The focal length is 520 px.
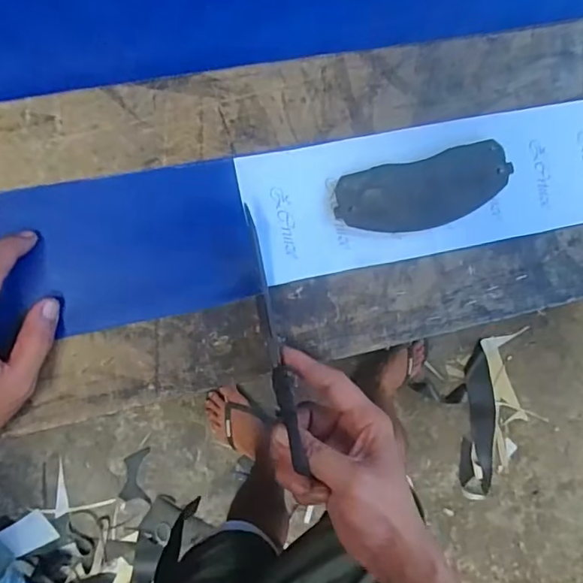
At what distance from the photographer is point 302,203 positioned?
410 mm

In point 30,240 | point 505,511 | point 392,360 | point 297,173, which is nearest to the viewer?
point 30,240

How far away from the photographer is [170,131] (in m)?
0.398

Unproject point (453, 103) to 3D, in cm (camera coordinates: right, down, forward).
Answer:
(13.4, -15.6, 43.2)

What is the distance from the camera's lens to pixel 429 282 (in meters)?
0.431

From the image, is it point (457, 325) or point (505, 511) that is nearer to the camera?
point (457, 325)

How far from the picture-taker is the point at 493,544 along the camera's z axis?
1414 millimetres

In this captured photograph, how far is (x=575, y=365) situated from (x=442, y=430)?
15.87 inches

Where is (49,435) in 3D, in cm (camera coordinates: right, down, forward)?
(-58.8, 34.9, 126.4)

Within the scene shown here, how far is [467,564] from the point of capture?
1.397 meters

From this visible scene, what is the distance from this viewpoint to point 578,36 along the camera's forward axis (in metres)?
0.448

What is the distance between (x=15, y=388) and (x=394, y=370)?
0.990 meters

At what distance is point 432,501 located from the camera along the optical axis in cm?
136.0

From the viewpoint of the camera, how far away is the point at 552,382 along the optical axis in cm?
139.9

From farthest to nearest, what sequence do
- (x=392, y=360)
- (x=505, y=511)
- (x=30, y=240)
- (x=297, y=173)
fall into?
(x=505, y=511)
(x=392, y=360)
(x=297, y=173)
(x=30, y=240)

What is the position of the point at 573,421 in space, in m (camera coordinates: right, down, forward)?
(0.765, 0.351, 1.413)

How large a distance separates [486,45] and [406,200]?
0.151 m

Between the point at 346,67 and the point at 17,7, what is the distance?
340 mm

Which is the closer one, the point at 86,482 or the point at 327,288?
the point at 327,288

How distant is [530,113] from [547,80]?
0.112ft

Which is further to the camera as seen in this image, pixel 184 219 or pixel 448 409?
pixel 448 409

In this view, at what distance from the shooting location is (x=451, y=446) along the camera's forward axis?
138.0 cm

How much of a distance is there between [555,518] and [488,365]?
1.560 ft
